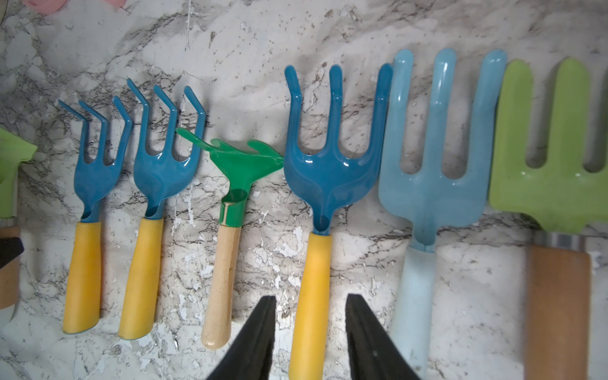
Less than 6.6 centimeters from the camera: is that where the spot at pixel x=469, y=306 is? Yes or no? no
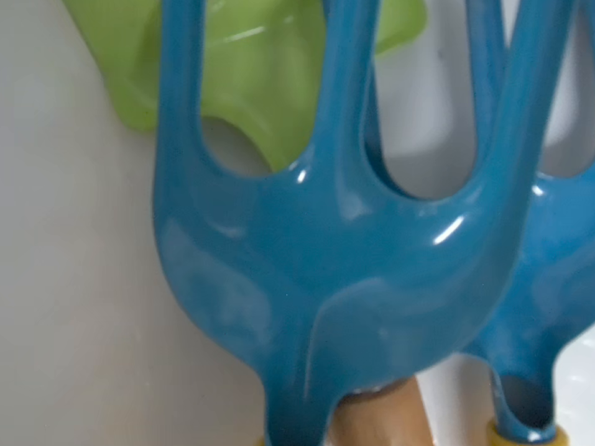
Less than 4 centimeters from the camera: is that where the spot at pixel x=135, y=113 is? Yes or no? no
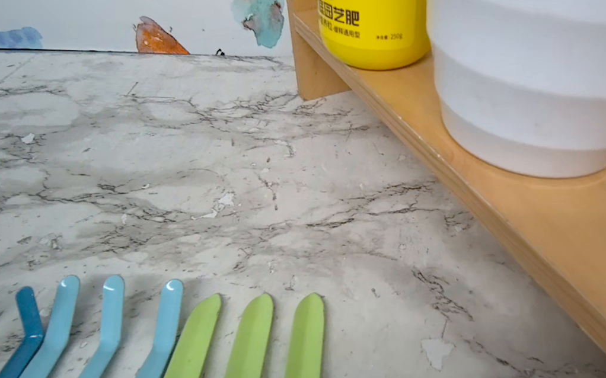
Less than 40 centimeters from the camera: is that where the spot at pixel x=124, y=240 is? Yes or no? yes
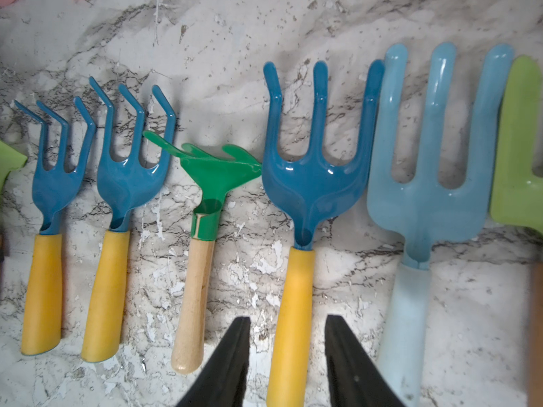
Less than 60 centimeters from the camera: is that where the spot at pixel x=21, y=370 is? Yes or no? yes
